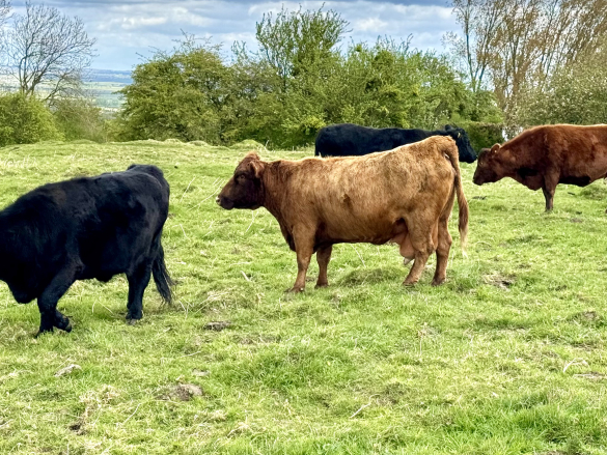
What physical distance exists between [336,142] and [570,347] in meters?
14.3

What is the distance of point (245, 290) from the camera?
9.55 meters

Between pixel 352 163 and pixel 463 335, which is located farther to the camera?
pixel 352 163

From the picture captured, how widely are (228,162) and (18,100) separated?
1747 cm

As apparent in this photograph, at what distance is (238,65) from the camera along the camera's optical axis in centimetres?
4758

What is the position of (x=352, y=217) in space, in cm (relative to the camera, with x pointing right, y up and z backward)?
(63, 14, -953)

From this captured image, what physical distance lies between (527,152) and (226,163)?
8.84 m

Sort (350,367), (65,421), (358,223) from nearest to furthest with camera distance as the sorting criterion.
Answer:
(65,421) < (350,367) < (358,223)

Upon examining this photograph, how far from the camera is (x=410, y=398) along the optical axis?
591 centimetres

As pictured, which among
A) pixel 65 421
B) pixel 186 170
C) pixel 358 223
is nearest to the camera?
pixel 65 421

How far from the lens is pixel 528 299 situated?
881 centimetres

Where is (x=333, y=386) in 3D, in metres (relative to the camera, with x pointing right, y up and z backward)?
(0.25, -1.34, -6.25)

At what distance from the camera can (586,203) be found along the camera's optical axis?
646 inches

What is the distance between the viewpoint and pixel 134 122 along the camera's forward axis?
45.1 m

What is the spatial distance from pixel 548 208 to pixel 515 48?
38363 millimetres

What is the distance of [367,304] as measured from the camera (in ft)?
28.1

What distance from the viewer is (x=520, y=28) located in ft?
164

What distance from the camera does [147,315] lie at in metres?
8.83

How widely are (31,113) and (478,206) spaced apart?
83.0 ft

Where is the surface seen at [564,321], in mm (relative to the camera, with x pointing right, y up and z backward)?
(2750, -992, -7887)

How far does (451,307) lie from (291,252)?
14.7 feet

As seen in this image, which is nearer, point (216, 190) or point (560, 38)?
point (216, 190)

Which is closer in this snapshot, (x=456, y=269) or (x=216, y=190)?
(x=456, y=269)
